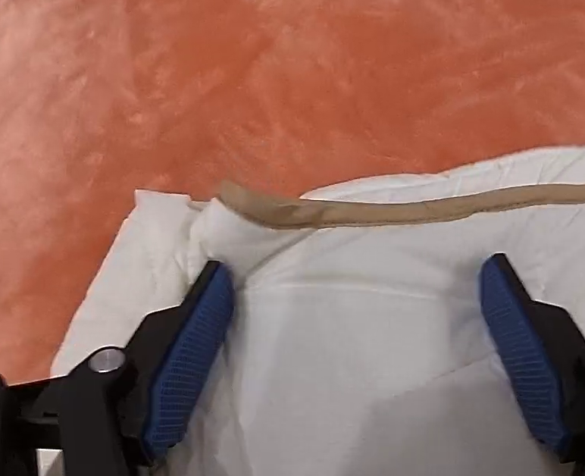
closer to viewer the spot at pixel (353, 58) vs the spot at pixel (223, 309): the spot at pixel (223, 309)
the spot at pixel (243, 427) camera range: 4.4 in
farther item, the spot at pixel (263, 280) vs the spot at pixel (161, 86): the spot at pixel (161, 86)
